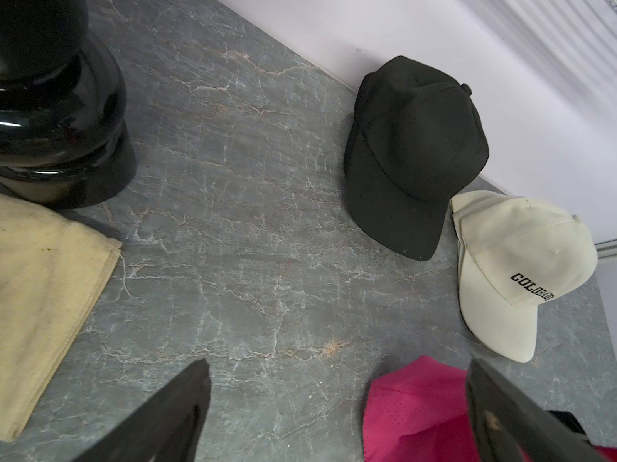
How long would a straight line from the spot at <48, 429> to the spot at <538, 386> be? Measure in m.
0.593 m

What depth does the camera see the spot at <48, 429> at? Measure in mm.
195 mm

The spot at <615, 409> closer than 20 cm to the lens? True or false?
False

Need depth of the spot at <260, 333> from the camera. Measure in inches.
10.3 in

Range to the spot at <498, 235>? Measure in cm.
35.3 cm

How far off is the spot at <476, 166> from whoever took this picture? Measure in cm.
31.2 cm

